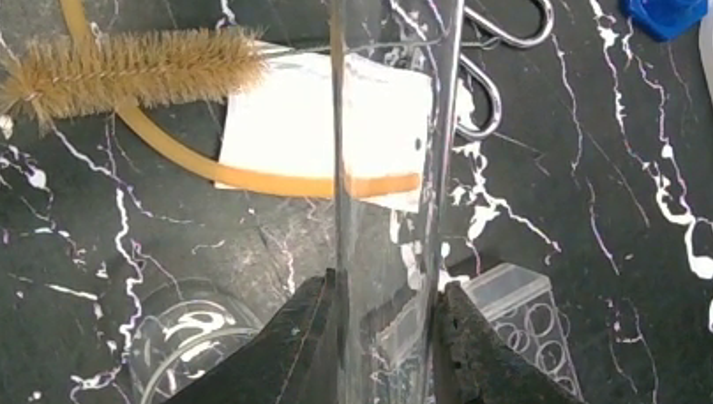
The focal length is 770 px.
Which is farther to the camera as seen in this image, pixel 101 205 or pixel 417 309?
pixel 101 205

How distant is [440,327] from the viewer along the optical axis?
0.383ft

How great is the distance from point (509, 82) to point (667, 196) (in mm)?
113

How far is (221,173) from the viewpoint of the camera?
299 mm

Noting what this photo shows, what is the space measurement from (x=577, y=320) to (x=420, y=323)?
0.876ft

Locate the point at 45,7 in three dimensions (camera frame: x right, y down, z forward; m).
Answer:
(-0.111, -0.069, 0.277)

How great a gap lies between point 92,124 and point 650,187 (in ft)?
0.873

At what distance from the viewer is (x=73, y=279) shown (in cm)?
29.2

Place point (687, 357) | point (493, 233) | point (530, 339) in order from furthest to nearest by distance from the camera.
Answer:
point (687, 357) → point (493, 233) → point (530, 339)

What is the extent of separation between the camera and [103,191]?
0.292 m

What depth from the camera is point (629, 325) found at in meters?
0.388

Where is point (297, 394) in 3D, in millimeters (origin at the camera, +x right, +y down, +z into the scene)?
(-7, 22, 88)

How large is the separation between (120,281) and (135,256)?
0.011 meters

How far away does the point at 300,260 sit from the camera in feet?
1.056

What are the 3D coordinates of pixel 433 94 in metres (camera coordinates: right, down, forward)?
(0.011, -0.016, 0.112)

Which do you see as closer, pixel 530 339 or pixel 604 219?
pixel 530 339

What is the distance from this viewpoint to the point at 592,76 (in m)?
0.362

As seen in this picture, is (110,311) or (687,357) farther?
(687,357)

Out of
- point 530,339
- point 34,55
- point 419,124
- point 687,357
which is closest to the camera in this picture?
point 419,124

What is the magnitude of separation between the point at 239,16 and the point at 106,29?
0.163ft

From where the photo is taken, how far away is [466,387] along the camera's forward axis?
9.0 centimetres

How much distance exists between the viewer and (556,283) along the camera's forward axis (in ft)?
1.211
